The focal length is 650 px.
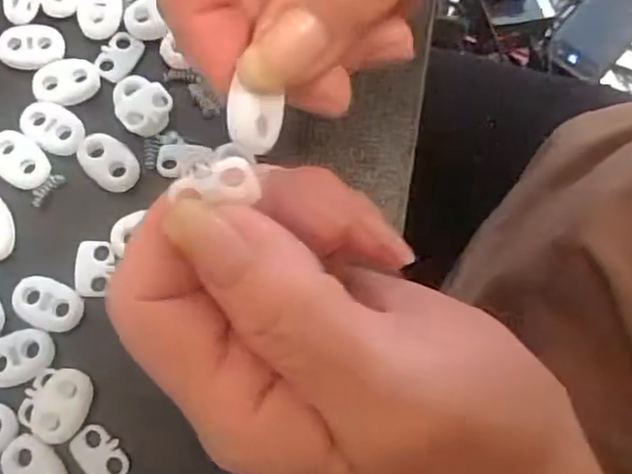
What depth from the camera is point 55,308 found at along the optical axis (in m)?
0.193

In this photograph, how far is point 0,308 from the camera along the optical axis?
19.3 centimetres

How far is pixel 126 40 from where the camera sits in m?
0.226

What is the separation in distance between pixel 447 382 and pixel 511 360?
26 mm

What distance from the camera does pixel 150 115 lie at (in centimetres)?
21.1

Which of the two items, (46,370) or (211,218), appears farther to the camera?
(46,370)

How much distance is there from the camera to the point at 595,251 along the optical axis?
31.2 cm

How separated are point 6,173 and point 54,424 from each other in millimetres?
83

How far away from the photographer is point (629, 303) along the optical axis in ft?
0.956

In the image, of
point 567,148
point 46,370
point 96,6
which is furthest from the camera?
point 567,148

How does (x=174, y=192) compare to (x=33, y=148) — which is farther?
(x=33, y=148)

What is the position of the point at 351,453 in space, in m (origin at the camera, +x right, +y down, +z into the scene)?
(0.007, 0.044, 0.131)

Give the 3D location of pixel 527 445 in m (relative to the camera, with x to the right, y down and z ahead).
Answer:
(0.044, 0.044, 0.142)

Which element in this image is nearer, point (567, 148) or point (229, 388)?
point (229, 388)

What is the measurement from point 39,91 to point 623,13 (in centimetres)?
73.5

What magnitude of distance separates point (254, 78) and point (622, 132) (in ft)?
1.097

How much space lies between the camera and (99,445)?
186mm

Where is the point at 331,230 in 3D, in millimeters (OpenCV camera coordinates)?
(3, -1, 151)

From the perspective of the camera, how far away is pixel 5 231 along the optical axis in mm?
199

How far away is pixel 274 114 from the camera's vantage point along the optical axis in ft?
0.503

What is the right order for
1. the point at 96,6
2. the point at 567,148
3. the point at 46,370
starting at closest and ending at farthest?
1. the point at 46,370
2. the point at 96,6
3. the point at 567,148

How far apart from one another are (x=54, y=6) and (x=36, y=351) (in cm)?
12.1
